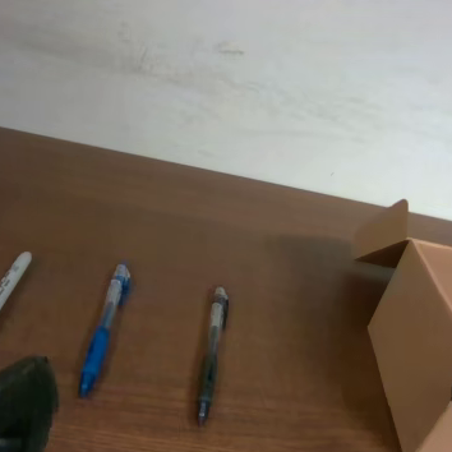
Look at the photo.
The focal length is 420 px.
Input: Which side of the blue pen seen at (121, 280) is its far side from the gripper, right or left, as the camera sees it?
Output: left
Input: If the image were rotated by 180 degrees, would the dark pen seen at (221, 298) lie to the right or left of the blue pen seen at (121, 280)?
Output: left
